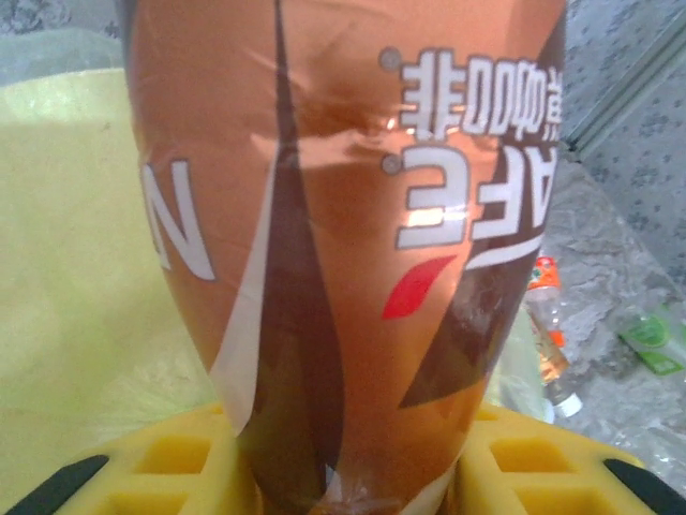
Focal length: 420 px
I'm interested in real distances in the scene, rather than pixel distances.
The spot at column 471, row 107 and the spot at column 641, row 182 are 0.883 metres apart.
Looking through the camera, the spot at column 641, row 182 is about 0.751 metres away.
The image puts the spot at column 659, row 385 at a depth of 0.558 metres.
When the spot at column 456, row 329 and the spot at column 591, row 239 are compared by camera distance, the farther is the spot at column 591, row 239.
